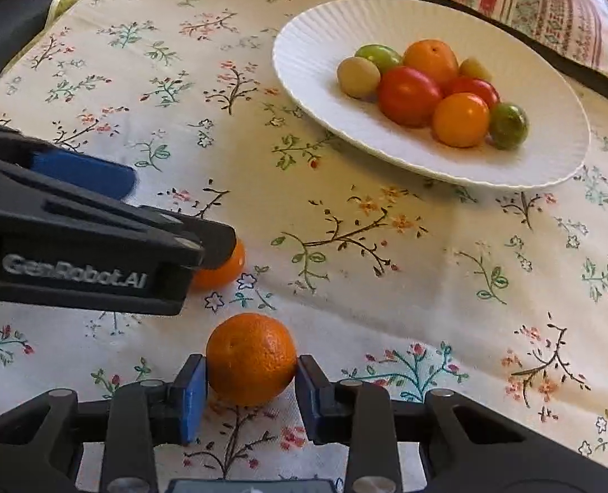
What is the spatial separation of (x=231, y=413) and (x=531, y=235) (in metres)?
0.191

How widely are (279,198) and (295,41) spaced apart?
0.114m

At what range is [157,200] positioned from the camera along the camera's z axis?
0.717ft

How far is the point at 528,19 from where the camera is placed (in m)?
0.309

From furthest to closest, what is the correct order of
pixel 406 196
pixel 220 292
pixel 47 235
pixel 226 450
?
pixel 406 196 → pixel 220 292 → pixel 226 450 → pixel 47 235

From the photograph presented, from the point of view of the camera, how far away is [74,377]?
16.2 centimetres

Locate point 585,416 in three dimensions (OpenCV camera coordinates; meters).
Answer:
(0.145, 0.081, 0.161)

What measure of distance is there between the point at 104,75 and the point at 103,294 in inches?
10.86

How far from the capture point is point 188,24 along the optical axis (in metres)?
0.327

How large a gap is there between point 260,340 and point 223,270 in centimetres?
5.9

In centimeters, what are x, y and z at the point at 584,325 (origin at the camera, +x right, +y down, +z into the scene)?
(15.7, 4.0, 18.9)

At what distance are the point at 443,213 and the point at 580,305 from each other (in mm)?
97

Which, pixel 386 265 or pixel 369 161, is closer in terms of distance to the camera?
pixel 386 265

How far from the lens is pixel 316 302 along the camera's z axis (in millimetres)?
188

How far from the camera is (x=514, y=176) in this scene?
0.192 m

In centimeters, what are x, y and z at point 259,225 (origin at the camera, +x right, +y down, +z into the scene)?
(-2.3, -1.1, 21.2)

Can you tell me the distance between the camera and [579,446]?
0.153 meters

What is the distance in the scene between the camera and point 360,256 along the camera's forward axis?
0.202m

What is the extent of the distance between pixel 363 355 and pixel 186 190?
130 millimetres

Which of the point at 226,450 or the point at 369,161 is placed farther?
the point at 369,161

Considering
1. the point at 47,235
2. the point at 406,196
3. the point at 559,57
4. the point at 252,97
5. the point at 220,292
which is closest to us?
the point at 47,235

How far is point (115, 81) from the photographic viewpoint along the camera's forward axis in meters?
0.282
